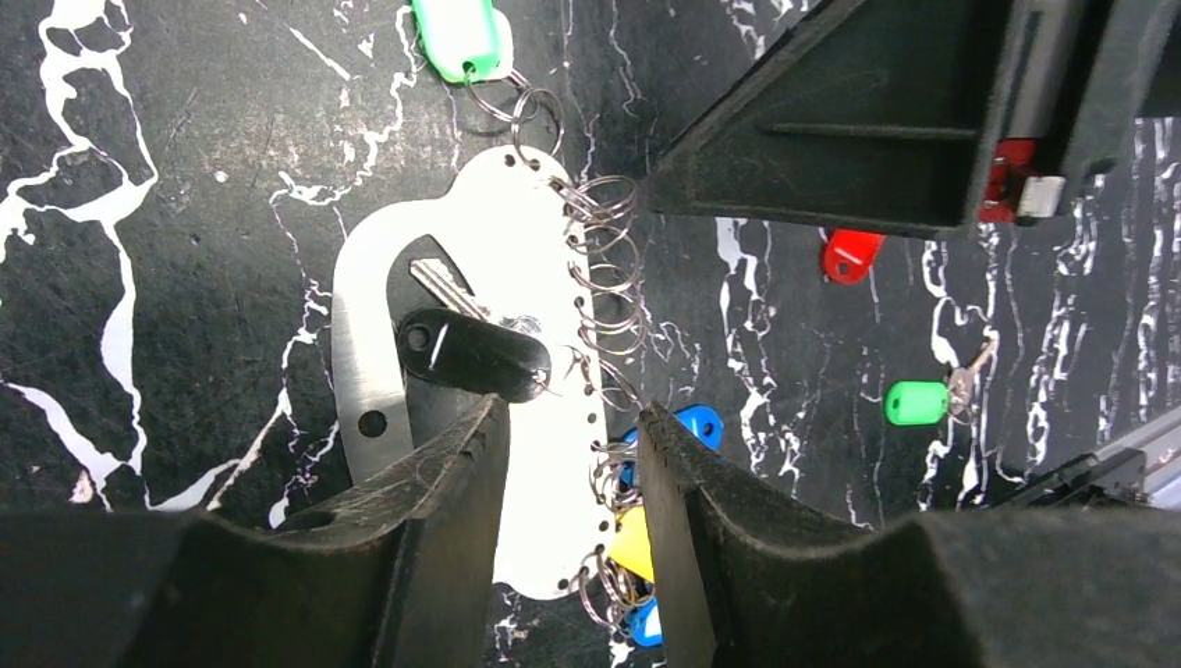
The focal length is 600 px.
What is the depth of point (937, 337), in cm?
31.1
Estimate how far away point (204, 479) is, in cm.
15.6
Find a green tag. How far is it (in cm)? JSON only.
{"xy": [457, 35], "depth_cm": 16.9}
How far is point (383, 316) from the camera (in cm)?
17.3
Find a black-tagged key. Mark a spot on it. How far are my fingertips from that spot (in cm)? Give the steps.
Where the fingertips would meet: at (569, 411), depth ≈ 14.9 cm
Black-tagged key: at (465, 352), depth ≈ 18.4 cm
Ahead = object depth − fingertip depth = 18.4 − 14.9 = 3.5 cm
Right of the fingertips ≈ -3.2 cm
Down from the fingertips ≈ -1.4 cm
Distance = √(ahead² + right² + down²) = √(3.5² + (-3.2)² + (-1.4)²) = 4.9 cm
